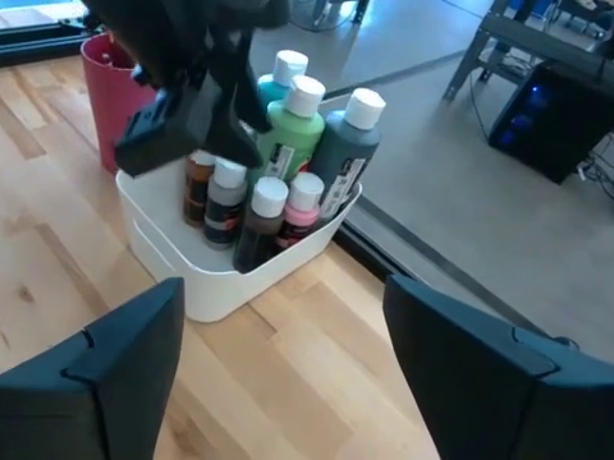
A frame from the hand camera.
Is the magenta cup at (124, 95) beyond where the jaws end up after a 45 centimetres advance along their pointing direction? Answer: Nope.
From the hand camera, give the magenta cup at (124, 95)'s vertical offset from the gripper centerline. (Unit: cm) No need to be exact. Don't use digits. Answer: Three centimetres up.
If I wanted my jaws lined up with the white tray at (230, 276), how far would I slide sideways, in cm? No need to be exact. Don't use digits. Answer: Three centimetres to the left.
